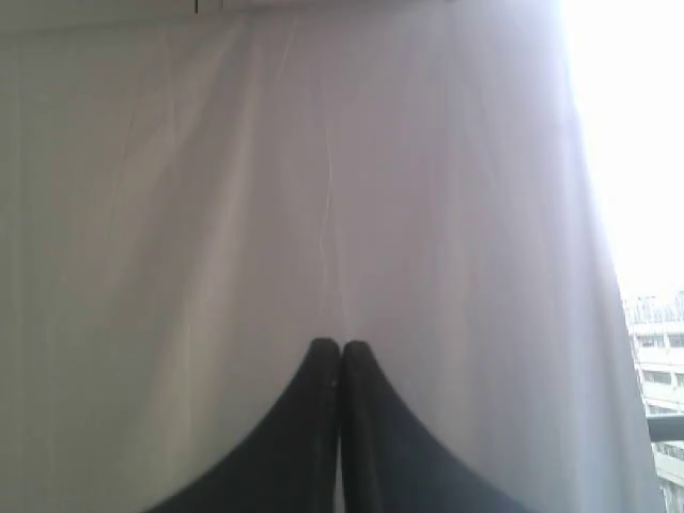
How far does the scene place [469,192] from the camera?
18.49 inches

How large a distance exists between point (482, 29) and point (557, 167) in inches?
6.21

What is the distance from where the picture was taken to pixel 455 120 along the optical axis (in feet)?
1.609

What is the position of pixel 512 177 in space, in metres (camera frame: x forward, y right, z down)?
(0.478, 0.155, -0.049)

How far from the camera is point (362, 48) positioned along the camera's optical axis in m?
0.510

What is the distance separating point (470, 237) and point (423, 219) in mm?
43

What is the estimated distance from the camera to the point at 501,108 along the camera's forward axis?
19.56 inches

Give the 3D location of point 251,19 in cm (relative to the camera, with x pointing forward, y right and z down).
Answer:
(51.6, -8.7, -20.6)

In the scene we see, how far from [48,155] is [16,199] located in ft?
0.153

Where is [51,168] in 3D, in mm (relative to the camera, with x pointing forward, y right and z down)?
(471, -256, -56)

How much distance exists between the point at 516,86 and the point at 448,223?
161 millimetres

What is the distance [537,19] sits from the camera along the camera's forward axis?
53.7 centimetres

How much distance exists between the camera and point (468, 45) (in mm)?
518

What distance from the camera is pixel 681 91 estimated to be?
1.734 feet

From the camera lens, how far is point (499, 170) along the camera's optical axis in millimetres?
479

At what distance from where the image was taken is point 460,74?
0.506m
